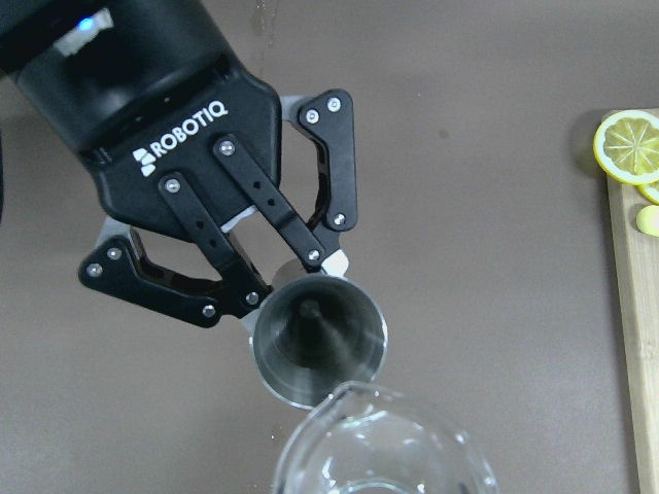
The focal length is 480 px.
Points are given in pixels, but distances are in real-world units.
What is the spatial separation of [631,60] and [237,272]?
38.1 cm

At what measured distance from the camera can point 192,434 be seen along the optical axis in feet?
1.16

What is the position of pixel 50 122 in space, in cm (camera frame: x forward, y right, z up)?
(17.0, -10.0, 4.4)

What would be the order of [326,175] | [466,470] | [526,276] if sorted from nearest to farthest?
[326,175] → [466,470] → [526,276]

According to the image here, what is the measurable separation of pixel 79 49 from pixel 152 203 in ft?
0.19

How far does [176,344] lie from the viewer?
360 millimetres

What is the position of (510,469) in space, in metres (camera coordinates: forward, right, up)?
(0.359, 0.136, -0.170)

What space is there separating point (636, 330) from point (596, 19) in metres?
0.25

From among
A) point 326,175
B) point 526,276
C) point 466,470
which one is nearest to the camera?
point 326,175

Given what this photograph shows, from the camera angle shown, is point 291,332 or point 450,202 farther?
point 450,202

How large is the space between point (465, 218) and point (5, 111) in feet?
1.22

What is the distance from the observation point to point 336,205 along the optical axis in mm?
199

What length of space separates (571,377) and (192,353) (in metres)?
0.29

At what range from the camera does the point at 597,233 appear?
0.38 meters

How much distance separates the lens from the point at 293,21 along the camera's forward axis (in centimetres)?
38.5

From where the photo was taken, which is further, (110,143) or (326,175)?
(326,175)

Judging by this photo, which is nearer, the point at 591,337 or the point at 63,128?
the point at 63,128

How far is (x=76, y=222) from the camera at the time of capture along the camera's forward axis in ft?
1.20

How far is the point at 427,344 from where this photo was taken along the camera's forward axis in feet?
1.20

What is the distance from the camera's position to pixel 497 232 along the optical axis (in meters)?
0.38

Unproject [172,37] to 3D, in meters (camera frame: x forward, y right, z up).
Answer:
(0.157, -0.052, 0.069)

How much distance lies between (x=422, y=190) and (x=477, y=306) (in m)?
0.10

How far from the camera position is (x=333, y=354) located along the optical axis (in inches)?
7.41
